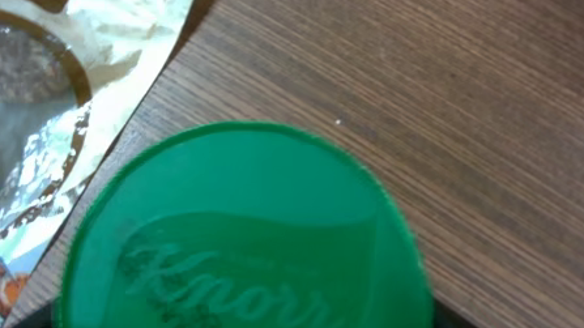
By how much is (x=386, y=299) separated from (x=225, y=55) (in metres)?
0.129

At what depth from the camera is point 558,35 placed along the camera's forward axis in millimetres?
191

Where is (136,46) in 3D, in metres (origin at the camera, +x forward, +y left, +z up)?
(0.166, 0.064, 0.048)

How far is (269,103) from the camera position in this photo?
6.78 inches

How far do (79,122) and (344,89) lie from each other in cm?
10.8

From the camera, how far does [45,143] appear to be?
6.12 inches

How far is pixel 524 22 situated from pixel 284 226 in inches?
6.68

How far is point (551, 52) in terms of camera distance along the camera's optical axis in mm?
189

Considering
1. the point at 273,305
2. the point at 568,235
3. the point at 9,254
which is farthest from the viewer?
the point at 568,235

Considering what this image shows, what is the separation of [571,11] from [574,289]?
11.7 centimetres

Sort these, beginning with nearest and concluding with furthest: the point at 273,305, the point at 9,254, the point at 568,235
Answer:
the point at 273,305
the point at 9,254
the point at 568,235

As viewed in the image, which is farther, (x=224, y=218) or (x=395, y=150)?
(x=395, y=150)

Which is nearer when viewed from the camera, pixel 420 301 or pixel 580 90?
pixel 420 301

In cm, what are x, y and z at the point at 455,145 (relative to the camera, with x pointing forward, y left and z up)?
(17.5, -6.4, 0.7)

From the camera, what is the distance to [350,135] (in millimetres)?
172

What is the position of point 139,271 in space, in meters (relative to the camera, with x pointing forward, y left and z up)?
(0.071, 0.026, -0.019)

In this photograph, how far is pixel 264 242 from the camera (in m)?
0.074

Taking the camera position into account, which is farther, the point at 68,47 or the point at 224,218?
the point at 68,47

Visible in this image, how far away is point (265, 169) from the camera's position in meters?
0.077

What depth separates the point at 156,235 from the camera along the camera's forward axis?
73mm

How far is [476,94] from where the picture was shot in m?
0.181

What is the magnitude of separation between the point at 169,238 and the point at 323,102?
0.113m
